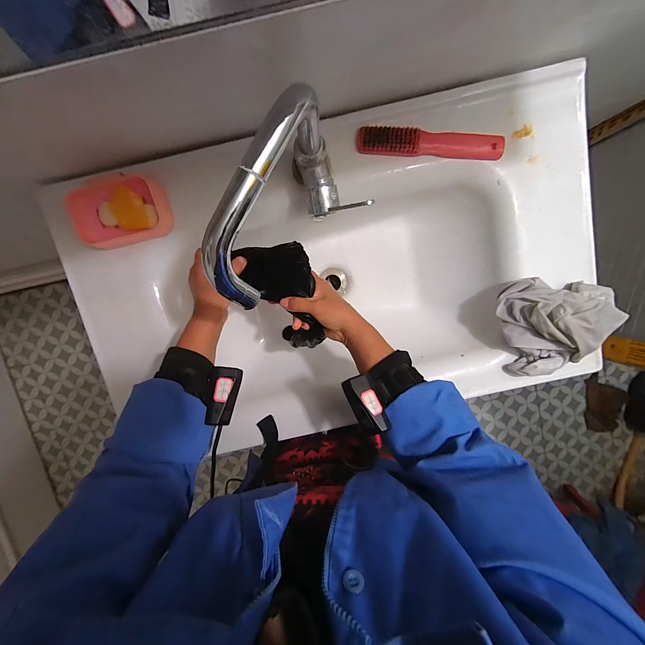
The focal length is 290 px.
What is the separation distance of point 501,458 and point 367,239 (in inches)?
17.09

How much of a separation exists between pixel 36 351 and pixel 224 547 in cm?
145.3

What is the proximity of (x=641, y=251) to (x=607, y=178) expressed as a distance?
0.779 feet

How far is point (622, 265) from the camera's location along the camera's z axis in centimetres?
67.5

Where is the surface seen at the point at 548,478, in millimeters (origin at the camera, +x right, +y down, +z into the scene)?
(1010, 698, 1312)

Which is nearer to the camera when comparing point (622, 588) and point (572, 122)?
point (572, 122)

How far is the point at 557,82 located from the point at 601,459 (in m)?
1.590

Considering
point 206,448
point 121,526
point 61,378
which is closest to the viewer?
point 121,526

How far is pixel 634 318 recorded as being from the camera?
2.062 feet

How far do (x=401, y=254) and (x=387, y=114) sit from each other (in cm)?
24.1

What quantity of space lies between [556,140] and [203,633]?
0.646 metres

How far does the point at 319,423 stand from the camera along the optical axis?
0.495 m

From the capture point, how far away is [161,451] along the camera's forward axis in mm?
310

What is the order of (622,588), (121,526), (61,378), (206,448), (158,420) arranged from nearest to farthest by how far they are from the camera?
1. (121,526)
2. (158,420)
3. (206,448)
4. (622,588)
5. (61,378)

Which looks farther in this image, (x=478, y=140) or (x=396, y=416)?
(x=478, y=140)

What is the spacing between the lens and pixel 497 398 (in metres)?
1.274

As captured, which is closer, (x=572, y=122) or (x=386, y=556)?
(x=386, y=556)

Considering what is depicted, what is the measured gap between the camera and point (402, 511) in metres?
0.241

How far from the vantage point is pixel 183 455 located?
12.86 inches

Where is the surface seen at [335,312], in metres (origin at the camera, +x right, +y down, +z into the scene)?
(0.017, -0.013, 0.392)

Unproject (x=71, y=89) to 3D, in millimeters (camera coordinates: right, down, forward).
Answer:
(-300, -279, 352)

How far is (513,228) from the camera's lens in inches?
18.21

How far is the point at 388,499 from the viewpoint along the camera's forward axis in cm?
25.7
